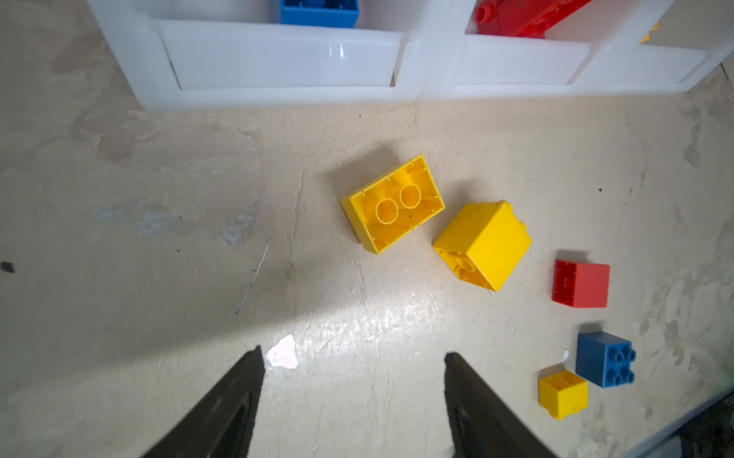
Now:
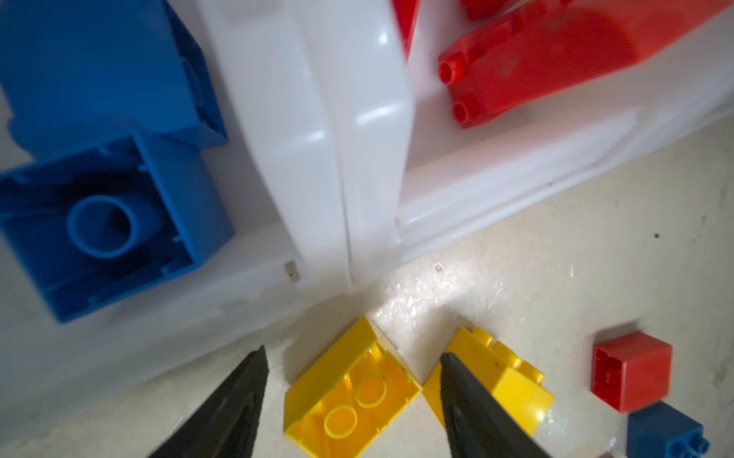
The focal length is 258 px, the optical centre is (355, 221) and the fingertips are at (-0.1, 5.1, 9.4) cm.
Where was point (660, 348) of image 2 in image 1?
[601, 266]
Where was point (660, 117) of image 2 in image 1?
[602, 47]
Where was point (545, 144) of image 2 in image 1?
[542, 40]
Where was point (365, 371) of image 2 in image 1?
[410, 177]
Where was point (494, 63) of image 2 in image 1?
[513, 2]
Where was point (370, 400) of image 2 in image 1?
[409, 203]
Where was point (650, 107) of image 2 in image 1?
[597, 43]
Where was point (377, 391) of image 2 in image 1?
[415, 198]
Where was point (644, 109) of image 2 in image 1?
[594, 44]
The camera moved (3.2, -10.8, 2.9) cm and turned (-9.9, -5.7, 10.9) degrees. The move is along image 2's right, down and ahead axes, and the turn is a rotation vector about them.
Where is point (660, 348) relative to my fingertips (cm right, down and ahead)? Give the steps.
Match in image 1: (601, 266)
Lens distortion: small
With the camera's turn undone = (601, 266) rotated by (9.9, 5.7, -10.9) degrees = (656, 169)
Disparity in y = 169 - 348 = -179 px
Pixels from centre = 169 - 221 = -52 px
Depth = (focal length · move down - pixels from centre · move ahead) / disparity = (258 · (-10.8) - (-52) · 2.9) / (-179) = (-2786.4 - (-150.8)) / (-179) = -2635.6 / (-179) = 14.7 cm
Right of the camera ≈ 17.5 cm
Down from the camera ≈ 6.8 cm
Offset = (right, down, depth) - fingertips = (17.5, 6.8, 14.7) - (-0.1, 5.1, 9.4) = (17.6, 1.7, 5.3) cm
Would closing now pinch that exact spot? no
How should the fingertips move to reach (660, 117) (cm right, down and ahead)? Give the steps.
Match in image 1: (602, 47)
Lens distortion: small
With the camera's turn undone = (602, 47) rotated by (9.9, 5.7, -10.9) degrees = (655, -119)
Disparity in y = -119 - 117 = -236 px
Pixels from centre = -119 - 221 = -340 px
Depth = (focal length · move down - pixels from centre · move ahead) / disparity = (258 · (-10.8) - (-340) · 2.9) / (-236) = (-2786.4 - (-986)) / (-236) = -1800.4 / (-236) = 7.6 cm
Right of the camera ≈ 9.1 cm
Down from the camera ≈ -2.9 cm
Offset = (right, down, depth) - fingertips = (9.1, -2.9, 7.6) - (-0.1, 5.1, 9.4) = (9.2, -8.0, -1.8) cm
Would closing now pinch that exact spot? no
